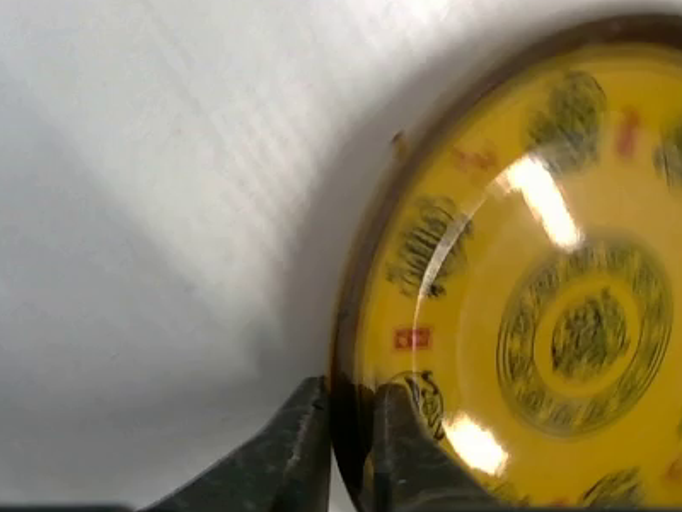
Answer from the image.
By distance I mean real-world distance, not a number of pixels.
<question>The spot at x=507, y=176 and the spot at x=442, y=275: distance?</question>
<answer>about 0.026 meters</answer>
<question>0.2 meters: is the spot at x=507, y=176 farther than that from the camera? Yes or no?</question>
<answer>no</answer>
<question>Guess how far the spot at x=418, y=173 is from the lens.</question>
<answer>about 0.142 meters</answer>
<question>distance between the spot at x=589, y=65 and the spot at x=418, y=173?</question>
<answer>about 0.046 meters</answer>
<question>is the camera less than 0.07 meters away from the spot at x=137, y=331
Yes or no?</question>
<answer>no</answer>
<question>How far back from the lens is the spot at x=442, y=275?</question>
<answer>about 0.147 meters</answer>
<question>How far away does the spot at x=167, y=424 sit from the point where this was shot?</question>
<answer>about 0.143 meters</answer>
